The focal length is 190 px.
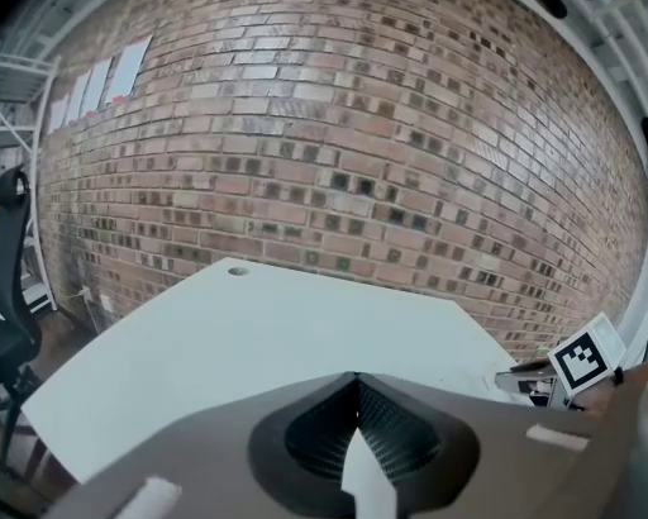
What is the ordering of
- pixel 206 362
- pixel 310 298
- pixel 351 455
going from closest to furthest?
pixel 351 455, pixel 206 362, pixel 310 298

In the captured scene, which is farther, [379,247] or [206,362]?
[379,247]

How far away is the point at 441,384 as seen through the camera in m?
0.225

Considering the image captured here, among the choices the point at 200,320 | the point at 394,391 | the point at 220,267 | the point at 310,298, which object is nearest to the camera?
the point at 394,391

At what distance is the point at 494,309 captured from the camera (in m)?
0.591

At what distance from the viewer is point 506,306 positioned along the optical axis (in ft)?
1.909

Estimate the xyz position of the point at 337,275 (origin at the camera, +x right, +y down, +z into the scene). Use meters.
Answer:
(0.042, 0.051, 0.607)

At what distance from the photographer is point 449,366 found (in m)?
0.264

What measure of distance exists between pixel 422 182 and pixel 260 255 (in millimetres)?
549

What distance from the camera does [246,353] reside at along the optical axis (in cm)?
24.8

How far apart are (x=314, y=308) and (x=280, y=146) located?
0.462 meters

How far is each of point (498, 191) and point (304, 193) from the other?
2.129ft

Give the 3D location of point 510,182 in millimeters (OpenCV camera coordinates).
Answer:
(642, -294, 466)

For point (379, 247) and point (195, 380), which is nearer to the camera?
point (195, 380)

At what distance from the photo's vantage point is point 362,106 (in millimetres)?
469

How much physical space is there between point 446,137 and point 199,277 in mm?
793

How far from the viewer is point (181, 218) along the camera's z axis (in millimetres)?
593

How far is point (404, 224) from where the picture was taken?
548 millimetres

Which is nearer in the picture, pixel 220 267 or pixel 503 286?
pixel 220 267

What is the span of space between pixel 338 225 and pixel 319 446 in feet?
1.768

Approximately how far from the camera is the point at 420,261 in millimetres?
572

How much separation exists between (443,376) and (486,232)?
0.551m

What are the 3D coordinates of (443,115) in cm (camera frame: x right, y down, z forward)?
(34.7, -45.6, 44.6)
